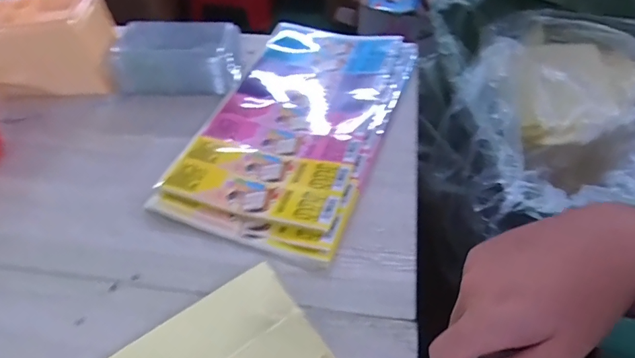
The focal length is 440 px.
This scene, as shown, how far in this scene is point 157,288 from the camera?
0.36m

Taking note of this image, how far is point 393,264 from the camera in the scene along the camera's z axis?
14.44 inches

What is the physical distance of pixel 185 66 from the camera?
0.52 metres

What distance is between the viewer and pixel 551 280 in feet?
0.79

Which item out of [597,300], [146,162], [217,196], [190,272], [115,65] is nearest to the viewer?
[597,300]

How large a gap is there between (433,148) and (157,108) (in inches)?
15.41

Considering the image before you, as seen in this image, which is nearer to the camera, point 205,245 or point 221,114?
point 205,245

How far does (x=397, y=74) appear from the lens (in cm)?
54.2

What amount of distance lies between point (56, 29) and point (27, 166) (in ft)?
0.56

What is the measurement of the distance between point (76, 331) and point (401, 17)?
1.70 m

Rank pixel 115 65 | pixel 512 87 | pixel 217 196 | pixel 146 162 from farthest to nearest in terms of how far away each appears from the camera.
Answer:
pixel 512 87
pixel 115 65
pixel 146 162
pixel 217 196

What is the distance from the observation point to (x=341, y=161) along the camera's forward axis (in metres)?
0.43

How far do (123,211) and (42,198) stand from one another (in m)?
0.09

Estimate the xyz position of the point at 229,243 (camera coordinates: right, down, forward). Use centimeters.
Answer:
(-7.7, 5.7, 38.6)

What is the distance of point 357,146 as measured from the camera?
0.45 m

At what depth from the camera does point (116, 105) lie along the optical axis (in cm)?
53.5

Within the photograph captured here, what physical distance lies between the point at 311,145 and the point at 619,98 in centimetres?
51.7

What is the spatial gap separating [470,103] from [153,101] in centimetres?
42.4

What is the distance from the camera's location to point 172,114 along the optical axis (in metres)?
0.52

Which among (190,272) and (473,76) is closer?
(190,272)

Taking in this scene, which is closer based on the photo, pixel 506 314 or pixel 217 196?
pixel 506 314

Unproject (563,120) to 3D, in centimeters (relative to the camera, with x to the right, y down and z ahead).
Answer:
(37.2, -8.9, 66.3)

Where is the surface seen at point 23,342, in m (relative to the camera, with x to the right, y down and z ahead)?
(-0.223, 0.124, 0.332)
